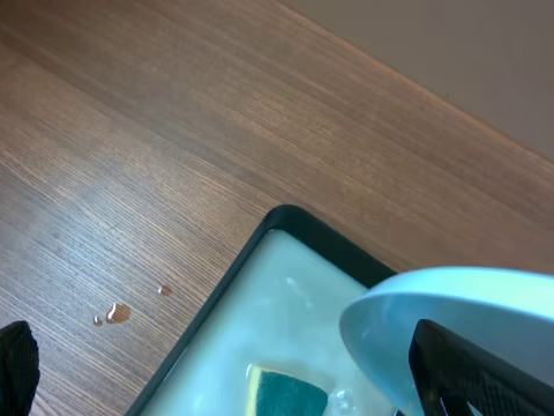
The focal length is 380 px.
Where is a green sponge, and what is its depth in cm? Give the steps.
Pixel: (282, 396)
Edges: (249, 390), (327, 398)
Size in the image = sqrt((327 - 249)**2 + (398 - 390)**2) = 78 px
Real size ~ 5.7 cm
Distance = focal length * real size / size in the image = 380 * 5.7 / 78 = 27.8 cm
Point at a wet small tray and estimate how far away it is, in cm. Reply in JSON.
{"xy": [263, 324], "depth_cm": 31.6}
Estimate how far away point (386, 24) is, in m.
0.440
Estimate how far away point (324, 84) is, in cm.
44.4
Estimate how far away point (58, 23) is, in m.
0.422
